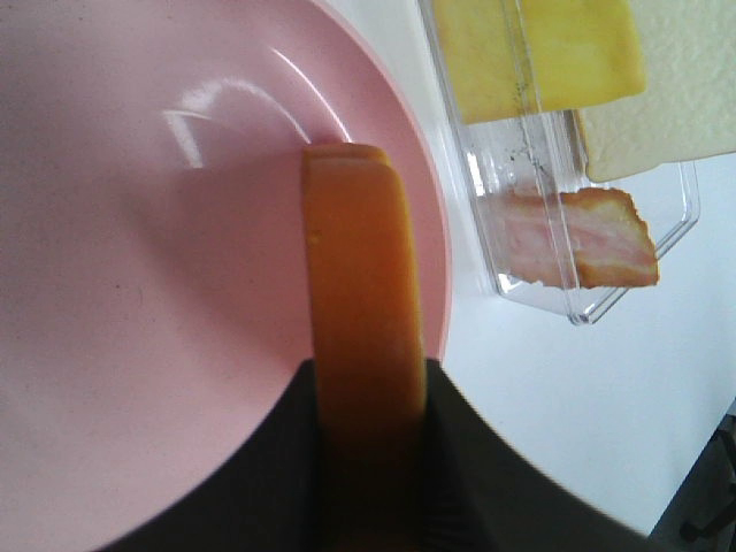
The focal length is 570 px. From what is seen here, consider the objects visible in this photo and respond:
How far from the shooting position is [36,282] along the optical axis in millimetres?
160

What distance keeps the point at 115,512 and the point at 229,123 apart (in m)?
0.128

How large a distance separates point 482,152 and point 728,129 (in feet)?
0.426

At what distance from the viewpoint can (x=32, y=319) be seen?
16.0 centimetres

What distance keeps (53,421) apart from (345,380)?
0.393 feet

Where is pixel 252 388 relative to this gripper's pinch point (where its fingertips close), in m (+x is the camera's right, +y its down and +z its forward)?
(-0.041, 0.018, 0.084)

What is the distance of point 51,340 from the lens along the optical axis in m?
0.163

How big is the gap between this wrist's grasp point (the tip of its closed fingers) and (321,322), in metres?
0.039

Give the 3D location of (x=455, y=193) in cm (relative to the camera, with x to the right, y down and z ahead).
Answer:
(4.4, -2.8, 27.6)

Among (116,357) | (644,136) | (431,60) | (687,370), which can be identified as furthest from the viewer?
(687,370)

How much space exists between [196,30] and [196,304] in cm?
8.8

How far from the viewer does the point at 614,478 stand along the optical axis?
0.391 m

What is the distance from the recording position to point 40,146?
15.9cm

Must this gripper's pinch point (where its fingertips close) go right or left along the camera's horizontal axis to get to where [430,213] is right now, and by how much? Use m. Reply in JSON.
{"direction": "right", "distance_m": 0.025}

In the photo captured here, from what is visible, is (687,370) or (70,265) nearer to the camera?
(70,265)

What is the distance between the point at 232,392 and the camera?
20.0 cm

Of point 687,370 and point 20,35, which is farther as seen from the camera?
point 687,370

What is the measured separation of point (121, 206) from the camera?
0.174 metres

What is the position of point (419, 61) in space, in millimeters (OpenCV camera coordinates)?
(24, -85, 257)

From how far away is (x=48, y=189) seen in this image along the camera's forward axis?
0.529ft

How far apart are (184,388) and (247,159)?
3.16 inches

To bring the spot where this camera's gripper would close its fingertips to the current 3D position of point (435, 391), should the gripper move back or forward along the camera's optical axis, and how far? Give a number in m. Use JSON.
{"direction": "back", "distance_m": 0.020}

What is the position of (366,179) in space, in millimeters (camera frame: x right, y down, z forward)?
(0, -12, 96)

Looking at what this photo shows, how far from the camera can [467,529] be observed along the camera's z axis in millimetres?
70

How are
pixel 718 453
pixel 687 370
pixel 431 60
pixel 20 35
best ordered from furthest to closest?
pixel 718 453
pixel 687 370
pixel 431 60
pixel 20 35

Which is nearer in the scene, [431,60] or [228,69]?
[228,69]

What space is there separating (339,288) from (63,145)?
0.116 meters
